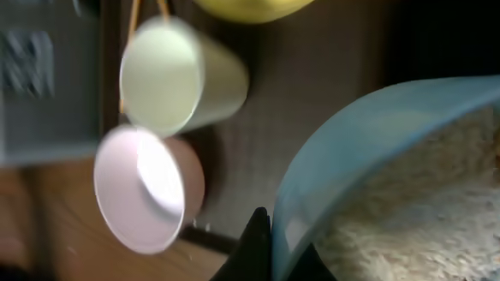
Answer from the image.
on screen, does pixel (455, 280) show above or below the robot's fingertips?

below

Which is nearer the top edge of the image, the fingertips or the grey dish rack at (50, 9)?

the grey dish rack at (50, 9)

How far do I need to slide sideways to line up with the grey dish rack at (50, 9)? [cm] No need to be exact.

left 23 cm

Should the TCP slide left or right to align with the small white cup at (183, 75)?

left

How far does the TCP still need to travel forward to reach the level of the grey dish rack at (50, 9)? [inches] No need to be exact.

9 in

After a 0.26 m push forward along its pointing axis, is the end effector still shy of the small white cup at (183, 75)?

no

